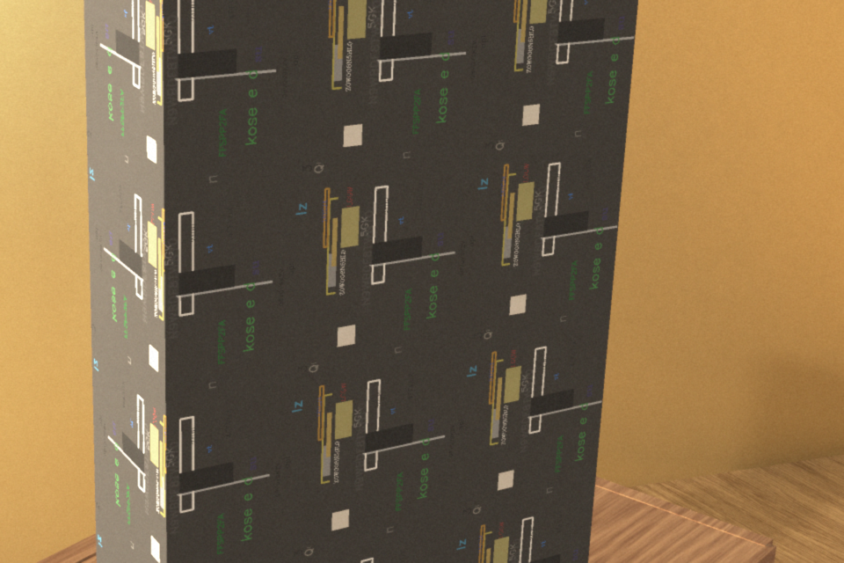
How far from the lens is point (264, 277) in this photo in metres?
0.53

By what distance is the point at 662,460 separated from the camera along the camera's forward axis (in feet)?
13.64

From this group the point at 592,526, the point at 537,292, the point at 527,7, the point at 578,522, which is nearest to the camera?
the point at 527,7

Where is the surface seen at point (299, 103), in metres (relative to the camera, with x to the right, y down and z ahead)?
(-0.037, -0.053, 0.520)

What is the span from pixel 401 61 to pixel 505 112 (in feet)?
0.15

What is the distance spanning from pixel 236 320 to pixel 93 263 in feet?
0.21

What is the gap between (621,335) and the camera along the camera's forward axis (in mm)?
3987

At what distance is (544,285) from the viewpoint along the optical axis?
593 mm

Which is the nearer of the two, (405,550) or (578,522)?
(405,550)

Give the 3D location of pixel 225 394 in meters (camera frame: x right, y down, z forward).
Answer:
(-0.061, 0.035, 0.540)

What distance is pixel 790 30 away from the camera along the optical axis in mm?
3876

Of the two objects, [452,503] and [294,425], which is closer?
[294,425]

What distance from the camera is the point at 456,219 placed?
1.852ft

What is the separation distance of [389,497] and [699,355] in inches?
140.51

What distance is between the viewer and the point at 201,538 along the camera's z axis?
55.3 cm

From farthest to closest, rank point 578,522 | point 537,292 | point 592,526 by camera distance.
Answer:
point 592,526, point 578,522, point 537,292

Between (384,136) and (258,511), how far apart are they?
12.8 cm

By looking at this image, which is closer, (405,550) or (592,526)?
(405,550)

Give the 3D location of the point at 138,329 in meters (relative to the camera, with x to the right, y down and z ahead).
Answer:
(-0.089, 0.015, 0.540)

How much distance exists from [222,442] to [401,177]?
3.96 inches

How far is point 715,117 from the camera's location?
3880mm

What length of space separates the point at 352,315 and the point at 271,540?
0.08 m

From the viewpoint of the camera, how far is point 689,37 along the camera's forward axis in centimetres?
378.3
